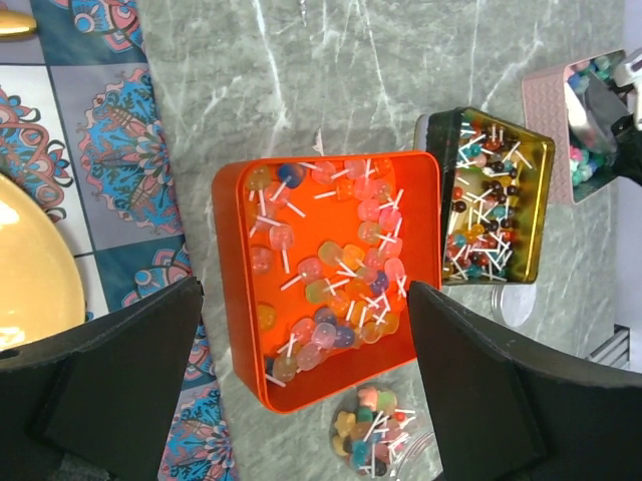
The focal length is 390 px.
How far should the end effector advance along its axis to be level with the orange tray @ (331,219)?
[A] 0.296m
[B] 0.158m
B
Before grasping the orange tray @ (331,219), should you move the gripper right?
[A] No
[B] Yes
B
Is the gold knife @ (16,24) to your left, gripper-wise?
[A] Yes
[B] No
A
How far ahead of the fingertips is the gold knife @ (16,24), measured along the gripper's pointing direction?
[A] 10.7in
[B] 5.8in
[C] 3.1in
B
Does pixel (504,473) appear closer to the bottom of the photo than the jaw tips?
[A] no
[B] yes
B
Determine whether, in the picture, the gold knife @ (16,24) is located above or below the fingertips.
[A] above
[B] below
A
